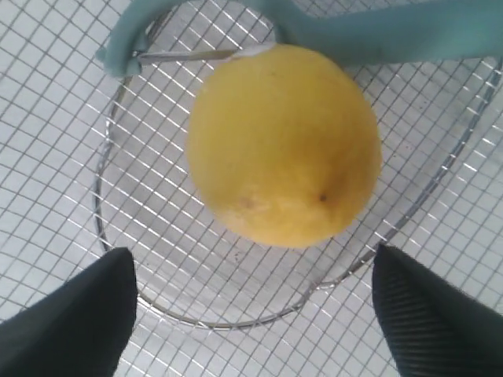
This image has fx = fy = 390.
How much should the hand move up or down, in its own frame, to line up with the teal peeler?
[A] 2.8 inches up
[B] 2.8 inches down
[A]
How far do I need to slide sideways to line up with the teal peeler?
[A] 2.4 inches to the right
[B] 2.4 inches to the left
[A]
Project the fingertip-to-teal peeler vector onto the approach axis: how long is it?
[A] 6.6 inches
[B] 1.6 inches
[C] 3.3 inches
[B]
